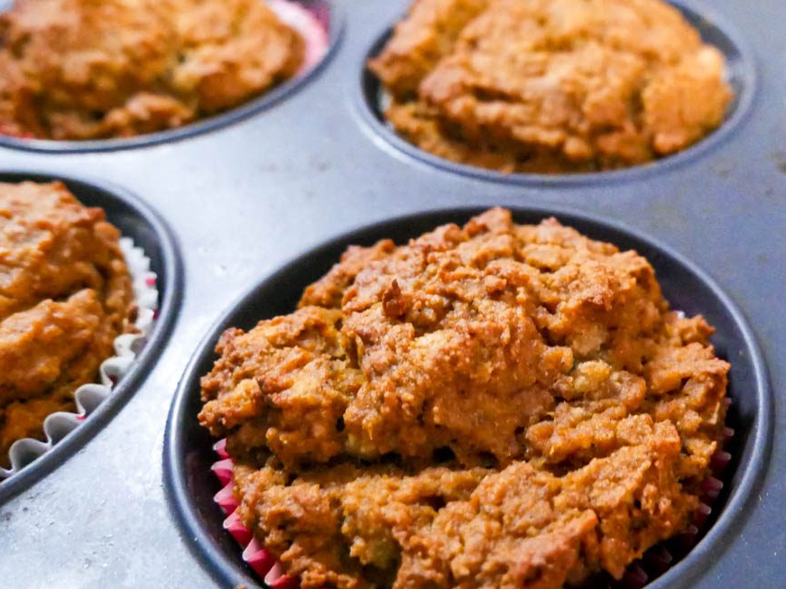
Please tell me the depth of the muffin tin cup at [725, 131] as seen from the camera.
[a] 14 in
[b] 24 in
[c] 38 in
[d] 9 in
d

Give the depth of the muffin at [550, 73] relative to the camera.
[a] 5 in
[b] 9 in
b

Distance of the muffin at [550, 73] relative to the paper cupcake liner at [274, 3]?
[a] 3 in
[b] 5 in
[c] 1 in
a

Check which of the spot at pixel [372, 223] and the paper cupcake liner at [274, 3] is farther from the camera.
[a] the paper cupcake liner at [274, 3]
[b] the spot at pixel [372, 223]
a

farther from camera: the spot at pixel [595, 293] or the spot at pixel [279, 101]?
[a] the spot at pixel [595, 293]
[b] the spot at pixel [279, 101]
b

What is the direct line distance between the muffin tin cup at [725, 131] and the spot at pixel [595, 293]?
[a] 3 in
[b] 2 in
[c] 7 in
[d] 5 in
b

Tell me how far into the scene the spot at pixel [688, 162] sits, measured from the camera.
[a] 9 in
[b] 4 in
a

